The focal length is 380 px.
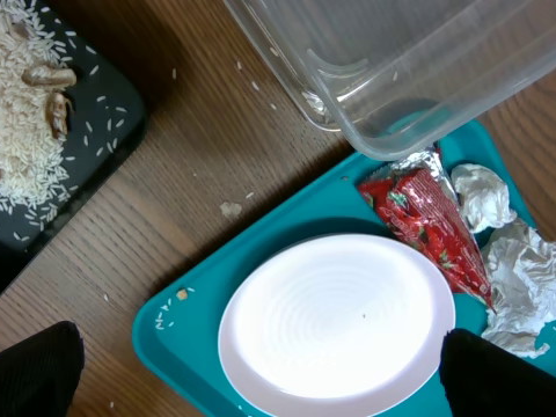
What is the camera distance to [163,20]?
22.0cm

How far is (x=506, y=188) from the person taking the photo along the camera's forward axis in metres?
0.25

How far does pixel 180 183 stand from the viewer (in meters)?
0.26

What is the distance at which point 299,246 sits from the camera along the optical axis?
0.27 meters

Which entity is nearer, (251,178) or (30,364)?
(30,364)

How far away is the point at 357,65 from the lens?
240mm

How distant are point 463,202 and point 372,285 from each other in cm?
9.1

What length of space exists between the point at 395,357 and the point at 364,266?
0.10 meters

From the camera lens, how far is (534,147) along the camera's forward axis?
0.28 meters

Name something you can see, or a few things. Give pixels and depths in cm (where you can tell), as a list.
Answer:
- clear tub (414, 70)
- red wrapper (426, 220): 25.3 cm
- white plate (337, 319): 30.7 cm

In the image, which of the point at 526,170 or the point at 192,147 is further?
the point at 526,170

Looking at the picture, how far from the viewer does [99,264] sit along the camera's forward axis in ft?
0.90

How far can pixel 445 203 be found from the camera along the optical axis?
255 millimetres

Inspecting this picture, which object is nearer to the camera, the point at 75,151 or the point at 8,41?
the point at 8,41

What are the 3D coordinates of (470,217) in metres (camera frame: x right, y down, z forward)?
(0.132, 0.006, 0.263)

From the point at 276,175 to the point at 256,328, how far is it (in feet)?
0.41

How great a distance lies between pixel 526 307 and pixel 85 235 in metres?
0.33

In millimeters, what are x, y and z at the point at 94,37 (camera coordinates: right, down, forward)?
(-110, -102, 219)
